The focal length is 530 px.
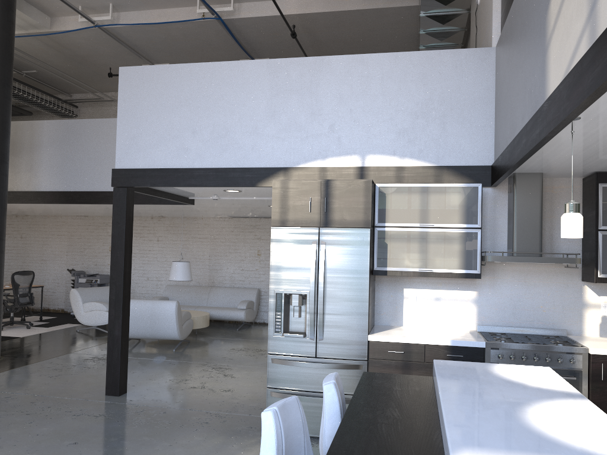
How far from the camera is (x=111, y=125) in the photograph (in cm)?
787

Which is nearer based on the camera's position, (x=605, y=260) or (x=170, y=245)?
(x=605, y=260)

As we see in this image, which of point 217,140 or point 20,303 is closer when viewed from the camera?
point 217,140

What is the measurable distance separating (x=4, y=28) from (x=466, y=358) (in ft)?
23.5

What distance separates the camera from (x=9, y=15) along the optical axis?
7.15 m

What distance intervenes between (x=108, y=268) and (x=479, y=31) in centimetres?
948

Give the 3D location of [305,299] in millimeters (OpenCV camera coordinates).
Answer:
(18, 552, 4545)

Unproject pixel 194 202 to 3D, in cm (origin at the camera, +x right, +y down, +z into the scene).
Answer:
(-168, -51, 814)

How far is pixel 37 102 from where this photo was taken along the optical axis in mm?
11180

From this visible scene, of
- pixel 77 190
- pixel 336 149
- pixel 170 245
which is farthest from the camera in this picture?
pixel 170 245

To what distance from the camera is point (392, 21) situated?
321 inches

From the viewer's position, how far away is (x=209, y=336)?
9530mm

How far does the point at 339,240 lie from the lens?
173 inches

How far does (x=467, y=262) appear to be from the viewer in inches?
177

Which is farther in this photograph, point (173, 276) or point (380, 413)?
point (173, 276)

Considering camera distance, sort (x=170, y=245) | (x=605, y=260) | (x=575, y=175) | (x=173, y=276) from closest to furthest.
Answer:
(x=605, y=260) < (x=575, y=175) < (x=173, y=276) < (x=170, y=245)

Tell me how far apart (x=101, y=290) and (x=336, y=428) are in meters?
8.81

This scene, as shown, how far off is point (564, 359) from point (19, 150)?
26.2 feet

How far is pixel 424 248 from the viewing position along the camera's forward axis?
457cm

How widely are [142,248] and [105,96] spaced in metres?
3.69

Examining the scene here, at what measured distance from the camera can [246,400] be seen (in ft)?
18.0

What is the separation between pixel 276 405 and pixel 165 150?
13.1 ft

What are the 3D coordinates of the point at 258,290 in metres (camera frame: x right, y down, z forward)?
(-0.96, 1.16, 11.10)
